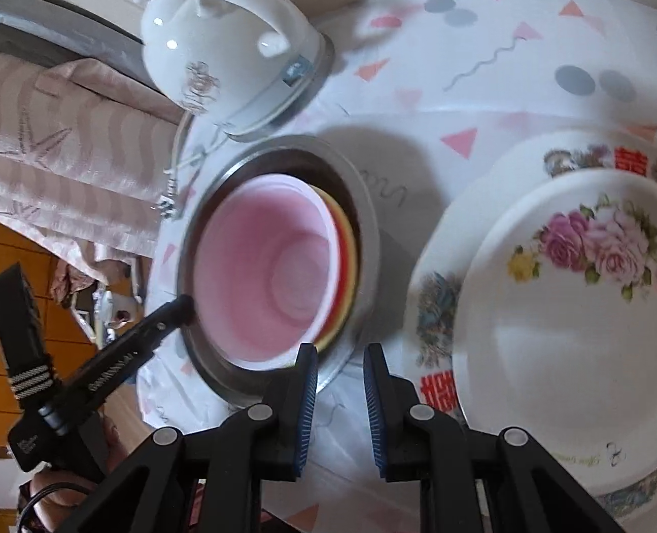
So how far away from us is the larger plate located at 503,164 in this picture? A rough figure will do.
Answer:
The camera is 132 mm from the larger plate located at 503,164.
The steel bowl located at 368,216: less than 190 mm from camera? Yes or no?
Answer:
yes
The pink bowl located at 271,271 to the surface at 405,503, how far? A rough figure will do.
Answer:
Roughly 181 mm.
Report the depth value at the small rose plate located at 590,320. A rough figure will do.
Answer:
110 mm or so.
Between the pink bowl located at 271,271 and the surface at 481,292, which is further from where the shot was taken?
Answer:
The pink bowl located at 271,271 sits farther back.
